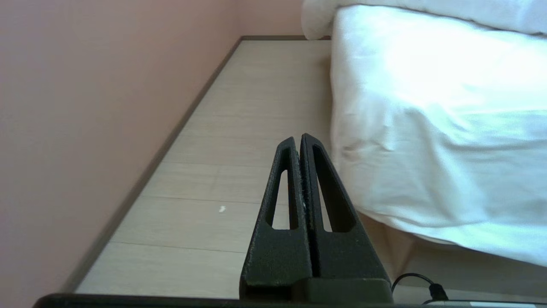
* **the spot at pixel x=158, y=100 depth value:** 116 cm.
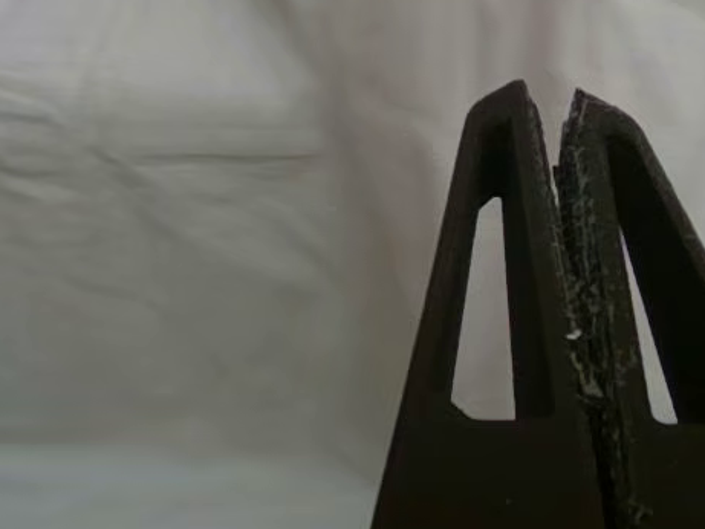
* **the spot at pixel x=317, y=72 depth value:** 37 cm.
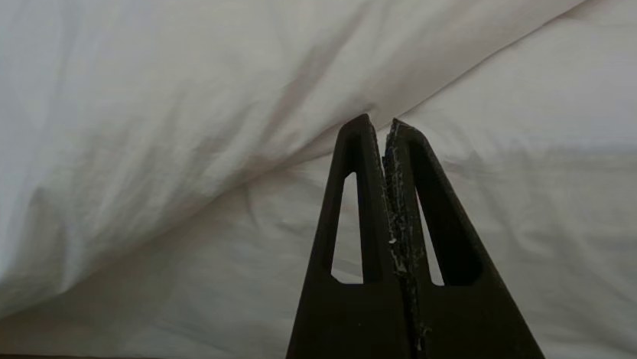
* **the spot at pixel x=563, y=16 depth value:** 39 cm.
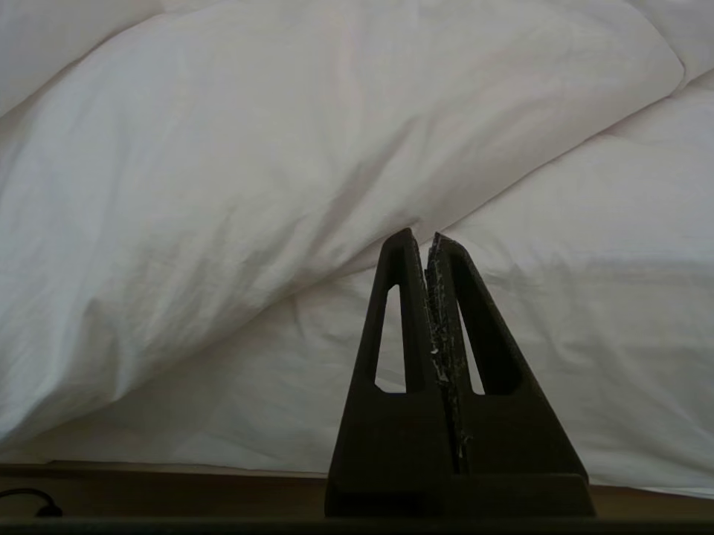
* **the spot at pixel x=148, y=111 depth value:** 33 cm.
